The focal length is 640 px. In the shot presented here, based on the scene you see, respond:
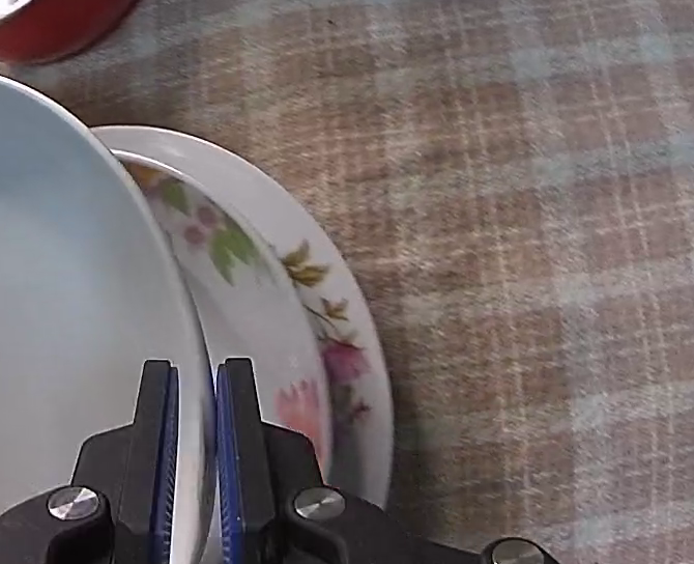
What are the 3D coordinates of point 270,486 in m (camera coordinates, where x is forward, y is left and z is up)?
(0.086, 0.010, -0.029)

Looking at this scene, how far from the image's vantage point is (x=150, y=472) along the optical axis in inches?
3.39

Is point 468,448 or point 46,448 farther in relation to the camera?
point 468,448

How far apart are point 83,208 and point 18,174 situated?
0.024 m

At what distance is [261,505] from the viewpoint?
8.1cm

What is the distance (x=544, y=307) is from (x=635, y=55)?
9.5 cm

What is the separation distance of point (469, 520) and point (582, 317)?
7.1 cm

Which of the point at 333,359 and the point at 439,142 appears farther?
the point at 439,142

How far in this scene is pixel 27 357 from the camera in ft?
0.499

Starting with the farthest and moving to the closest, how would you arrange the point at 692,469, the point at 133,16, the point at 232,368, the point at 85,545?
the point at 133,16 → the point at 692,469 → the point at 232,368 → the point at 85,545

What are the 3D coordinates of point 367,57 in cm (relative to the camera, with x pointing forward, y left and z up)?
(22.0, -0.9, 7.9)

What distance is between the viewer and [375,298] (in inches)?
8.12

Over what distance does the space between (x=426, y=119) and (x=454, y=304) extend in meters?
0.063

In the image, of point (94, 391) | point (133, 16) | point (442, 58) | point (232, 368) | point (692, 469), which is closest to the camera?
point (232, 368)

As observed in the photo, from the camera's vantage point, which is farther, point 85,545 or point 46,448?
point 46,448

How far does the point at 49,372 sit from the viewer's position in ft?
0.493

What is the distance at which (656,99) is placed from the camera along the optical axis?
0.199m

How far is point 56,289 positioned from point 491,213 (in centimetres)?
13.5

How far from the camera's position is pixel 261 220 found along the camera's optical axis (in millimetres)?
192

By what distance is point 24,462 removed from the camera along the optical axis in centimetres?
15.1

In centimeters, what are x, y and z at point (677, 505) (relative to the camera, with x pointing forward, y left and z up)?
(18.0, -11.1, -7.3)

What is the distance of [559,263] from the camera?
0.650ft
